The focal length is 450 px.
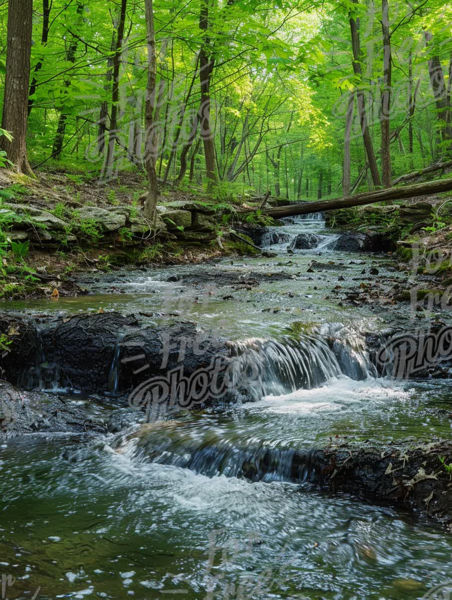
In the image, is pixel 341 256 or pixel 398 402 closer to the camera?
pixel 398 402

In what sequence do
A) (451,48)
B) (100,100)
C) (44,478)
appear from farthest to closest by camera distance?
1. (451,48)
2. (100,100)
3. (44,478)

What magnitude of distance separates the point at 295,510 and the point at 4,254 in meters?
4.76

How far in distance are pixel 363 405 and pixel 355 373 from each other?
3.35ft

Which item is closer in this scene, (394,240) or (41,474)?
(41,474)

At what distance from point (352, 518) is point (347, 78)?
8.61m

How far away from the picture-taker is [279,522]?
2648mm

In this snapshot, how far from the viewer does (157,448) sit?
358cm

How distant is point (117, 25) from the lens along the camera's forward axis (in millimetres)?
15719

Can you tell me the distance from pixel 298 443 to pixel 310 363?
1.85m

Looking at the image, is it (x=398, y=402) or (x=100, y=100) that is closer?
(x=398, y=402)

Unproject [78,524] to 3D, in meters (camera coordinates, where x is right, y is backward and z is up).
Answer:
(-0.85, -2.60, -1.30)

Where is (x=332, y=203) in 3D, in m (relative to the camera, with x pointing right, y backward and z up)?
(3.42, -14.52, 3.12)

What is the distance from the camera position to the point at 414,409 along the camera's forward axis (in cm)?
412

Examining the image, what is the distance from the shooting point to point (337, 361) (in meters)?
5.36

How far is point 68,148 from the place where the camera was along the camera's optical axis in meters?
17.8

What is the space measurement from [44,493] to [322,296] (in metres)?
5.25

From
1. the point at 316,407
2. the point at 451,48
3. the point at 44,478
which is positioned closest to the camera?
the point at 44,478

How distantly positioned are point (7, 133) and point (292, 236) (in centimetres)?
1097

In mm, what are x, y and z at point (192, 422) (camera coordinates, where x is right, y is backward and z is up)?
(-303, -4031, -1096)

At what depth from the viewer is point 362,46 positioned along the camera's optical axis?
22203 mm

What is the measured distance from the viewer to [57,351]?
4.93m

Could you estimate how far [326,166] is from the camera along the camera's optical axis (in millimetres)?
35531
